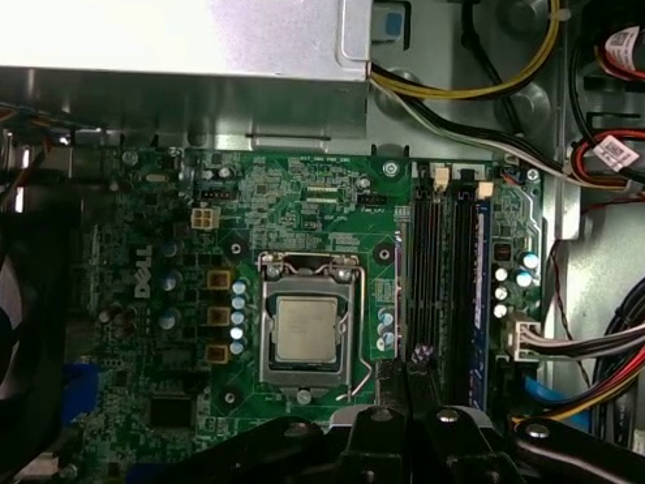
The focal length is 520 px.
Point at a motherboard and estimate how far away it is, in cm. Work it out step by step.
Position in the image: (253, 278)
Edges: (89, 313), (499, 329)
Size in pixels = sqrt((499 - 89)^2 + (329 - 313)^2) = 410 px
True size: about 20.6 cm
Distance from the camera = focal length * true size / size in pixels = 520 * 20.6 / 410 = 26.1 cm
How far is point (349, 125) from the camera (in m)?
0.22
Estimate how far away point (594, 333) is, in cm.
27.7
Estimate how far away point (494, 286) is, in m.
0.25
